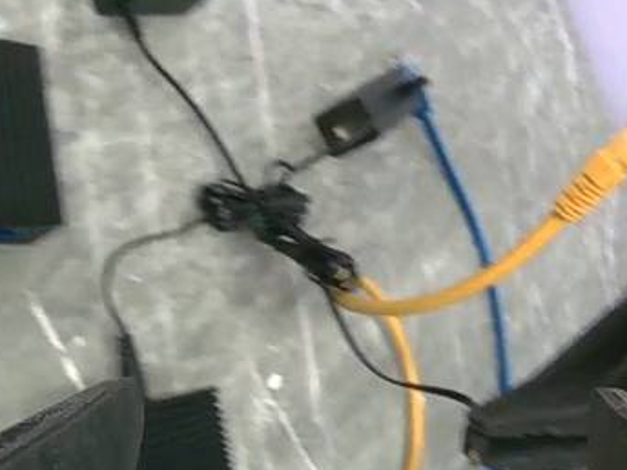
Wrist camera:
What's the camera's distance to pixel x=141, y=368?
Answer: 297 mm
Tell me which of pixel x=175, y=354 and pixel x=24, y=153 sits nearer to the lens.
Answer: Pixel x=24, y=153
Could you tell me how far apart pixel x=576, y=26 and pixel x=270, y=425 really are?
Answer: 540 mm
Does pixel x=576, y=26 appear closer to the camera than pixel x=270, y=425 in this picture?
Answer: No
Tell me how far into the scene pixel x=411, y=245 sits, measured from the camera.
Answer: 466 mm
Estimate how far from the lens pixel x=174, y=255 is.
Answer: 344 mm
